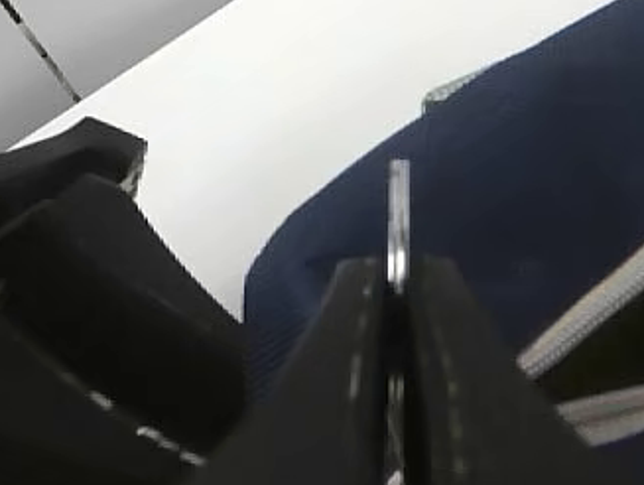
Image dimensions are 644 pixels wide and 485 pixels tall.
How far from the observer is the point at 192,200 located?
60.4cm

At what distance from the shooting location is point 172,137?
652 millimetres

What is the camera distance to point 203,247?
57.3cm

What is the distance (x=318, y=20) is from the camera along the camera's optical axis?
674 millimetres

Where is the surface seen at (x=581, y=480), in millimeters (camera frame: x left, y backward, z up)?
(-20, -74, -18)

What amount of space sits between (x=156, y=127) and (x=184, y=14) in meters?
0.13

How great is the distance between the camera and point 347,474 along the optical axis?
76 millimetres

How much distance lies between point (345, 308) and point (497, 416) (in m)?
0.02

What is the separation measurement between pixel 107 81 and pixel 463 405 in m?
0.70

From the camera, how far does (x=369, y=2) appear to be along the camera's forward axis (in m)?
0.66

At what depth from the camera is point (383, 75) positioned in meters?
0.61

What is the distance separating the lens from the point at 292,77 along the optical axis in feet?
2.11

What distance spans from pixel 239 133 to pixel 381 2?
13.7 centimetres

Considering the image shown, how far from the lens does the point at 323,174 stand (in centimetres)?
57.2

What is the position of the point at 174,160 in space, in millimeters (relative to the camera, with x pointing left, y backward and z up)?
(95, -634, 53)

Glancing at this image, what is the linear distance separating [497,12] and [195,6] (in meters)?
0.26

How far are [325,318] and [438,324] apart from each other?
12 mm

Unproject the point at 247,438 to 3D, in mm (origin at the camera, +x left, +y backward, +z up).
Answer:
(6, -82, -16)
